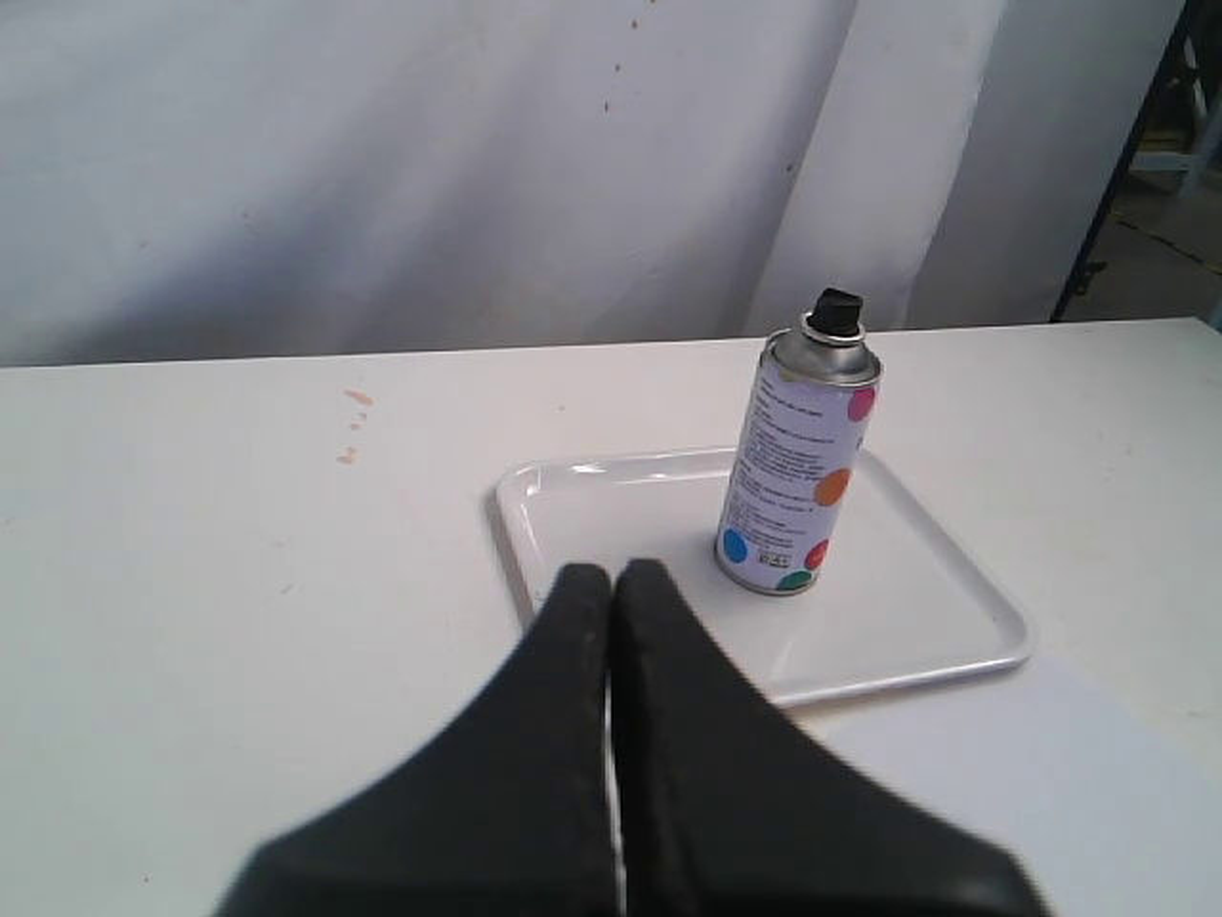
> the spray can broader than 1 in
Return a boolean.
true
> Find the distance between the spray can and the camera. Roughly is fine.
roughly 19 in
